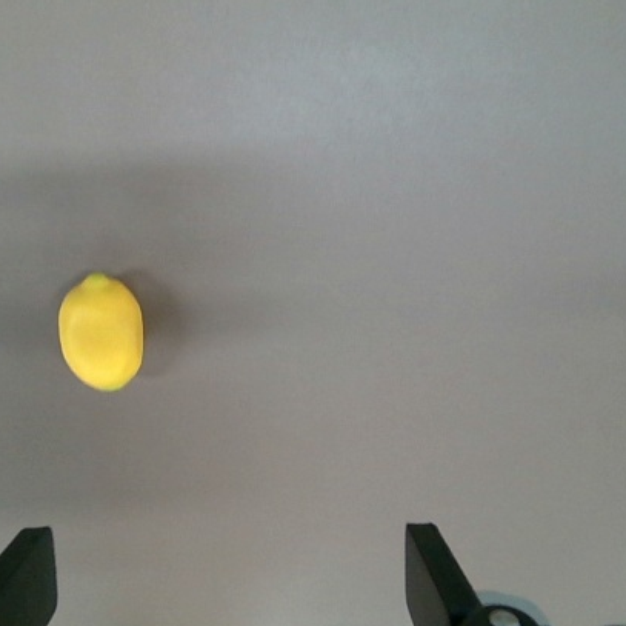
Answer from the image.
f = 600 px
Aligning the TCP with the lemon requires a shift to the left.
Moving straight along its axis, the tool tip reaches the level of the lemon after 27 centimeters.
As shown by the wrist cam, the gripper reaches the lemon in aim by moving up.
